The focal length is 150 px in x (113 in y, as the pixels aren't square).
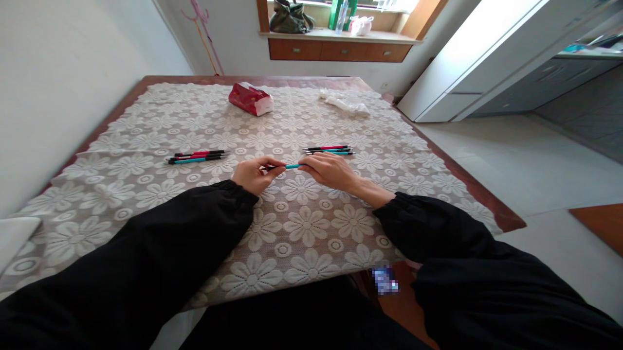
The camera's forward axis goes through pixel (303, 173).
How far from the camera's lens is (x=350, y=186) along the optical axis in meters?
0.299

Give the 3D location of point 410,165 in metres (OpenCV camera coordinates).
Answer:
(0.295, -0.030, 0.414)

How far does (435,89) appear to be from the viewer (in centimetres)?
147.5

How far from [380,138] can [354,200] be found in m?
0.292

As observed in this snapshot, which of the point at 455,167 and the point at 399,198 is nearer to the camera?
the point at 399,198

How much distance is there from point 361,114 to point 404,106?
76.19 inches

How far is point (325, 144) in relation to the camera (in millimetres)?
436

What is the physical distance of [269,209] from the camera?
30.8cm

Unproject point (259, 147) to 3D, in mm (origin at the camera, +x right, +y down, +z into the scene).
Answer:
(-121, -97, 413)

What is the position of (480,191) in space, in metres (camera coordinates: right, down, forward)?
(0.452, 0.059, 0.382)

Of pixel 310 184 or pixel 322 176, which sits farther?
pixel 310 184

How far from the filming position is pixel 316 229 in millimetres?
293

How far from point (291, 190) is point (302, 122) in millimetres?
313

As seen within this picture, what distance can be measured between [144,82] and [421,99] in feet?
7.450

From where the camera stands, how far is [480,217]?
0.336m

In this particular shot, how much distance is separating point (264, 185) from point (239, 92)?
0.426 metres

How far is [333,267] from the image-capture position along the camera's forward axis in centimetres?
25.8

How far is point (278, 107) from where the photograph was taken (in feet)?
1.759

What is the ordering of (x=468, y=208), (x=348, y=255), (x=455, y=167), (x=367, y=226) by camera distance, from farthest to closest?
(x=455, y=167)
(x=468, y=208)
(x=367, y=226)
(x=348, y=255)

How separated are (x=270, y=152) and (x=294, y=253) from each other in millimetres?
309

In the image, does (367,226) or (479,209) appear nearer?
(367,226)

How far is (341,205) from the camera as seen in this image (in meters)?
0.328

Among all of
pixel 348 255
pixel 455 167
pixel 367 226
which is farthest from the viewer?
pixel 455 167
